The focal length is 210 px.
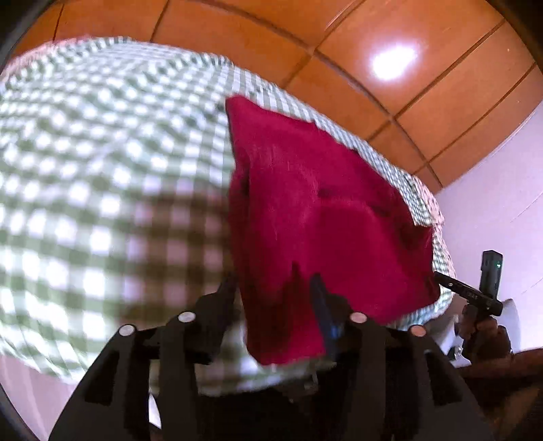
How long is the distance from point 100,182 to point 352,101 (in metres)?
0.68

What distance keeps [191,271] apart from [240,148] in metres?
0.14

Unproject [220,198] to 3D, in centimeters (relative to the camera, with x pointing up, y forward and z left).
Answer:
(2.6, 18.4, 4.4)

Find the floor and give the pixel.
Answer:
(356, 37)

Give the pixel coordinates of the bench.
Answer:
(85, 169)

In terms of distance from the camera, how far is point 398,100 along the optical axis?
1.677 ft

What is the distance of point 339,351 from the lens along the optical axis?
64 mm

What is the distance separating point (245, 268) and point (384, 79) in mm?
684

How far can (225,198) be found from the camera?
0.614 ft

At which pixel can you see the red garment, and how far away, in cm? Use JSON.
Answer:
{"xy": [315, 217], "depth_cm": 19.3}

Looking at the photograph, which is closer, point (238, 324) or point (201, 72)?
point (238, 324)

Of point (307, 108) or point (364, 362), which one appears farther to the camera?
point (307, 108)

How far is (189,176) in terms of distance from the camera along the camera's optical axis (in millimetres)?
175

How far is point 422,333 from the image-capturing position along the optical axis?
2.38 inches

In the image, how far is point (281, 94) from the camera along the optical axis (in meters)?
0.41

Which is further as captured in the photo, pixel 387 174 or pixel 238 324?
pixel 387 174

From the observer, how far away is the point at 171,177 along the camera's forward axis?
0.539ft

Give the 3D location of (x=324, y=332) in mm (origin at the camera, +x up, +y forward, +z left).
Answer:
(-45, 79, -23)

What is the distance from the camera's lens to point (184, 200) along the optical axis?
0.16m

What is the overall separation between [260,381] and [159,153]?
0.22 meters
